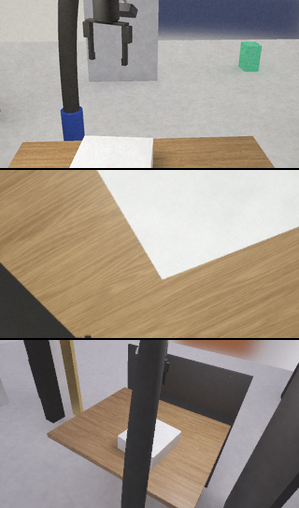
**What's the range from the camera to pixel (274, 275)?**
approximately 20.7 inches

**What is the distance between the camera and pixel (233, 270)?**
approximately 20.9 inches

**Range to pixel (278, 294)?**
approximately 21.2 inches

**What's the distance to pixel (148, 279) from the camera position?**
approximately 21.8 inches

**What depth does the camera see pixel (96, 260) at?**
approximately 21.6 inches

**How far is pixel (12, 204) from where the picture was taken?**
approximately 20.7 inches

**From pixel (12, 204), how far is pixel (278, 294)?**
approximately 14.6 inches

